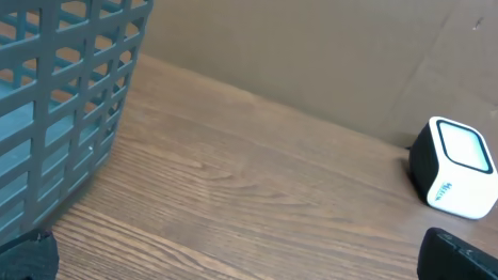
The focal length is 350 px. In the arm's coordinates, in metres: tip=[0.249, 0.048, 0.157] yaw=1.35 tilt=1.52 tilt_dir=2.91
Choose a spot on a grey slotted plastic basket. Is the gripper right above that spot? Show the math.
Grey slotted plastic basket: pixel (20, 5)
Where the gripper would land: below the image
Gap right in the image ~ -0.093 m
Gap up in the image ~ 0.072 m
Image right, in the arm's axes = (cos(yaw), sin(yaw)) = (cos(1.35), sin(1.35)) = (0.219, 0.976)
Image up, in the arm's axes = (-sin(yaw), cos(yaw)) = (-0.976, 0.219)
Move = gap right * image right + gap up * image up = -0.093 * (0.219, 0.976) + 0.072 * (-0.976, 0.219) = (-0.091, -0.075) m
Goal = tip + move = (0.249, 0.048) + (-0.091, -0.075) = (0.158, -0.027) m
Length of the move = sqrt((-0.091)**2 + (-0.075)**2) = 0.118 m
Lined up (within 0.02 m)? 0.118 >= 0.02, so no
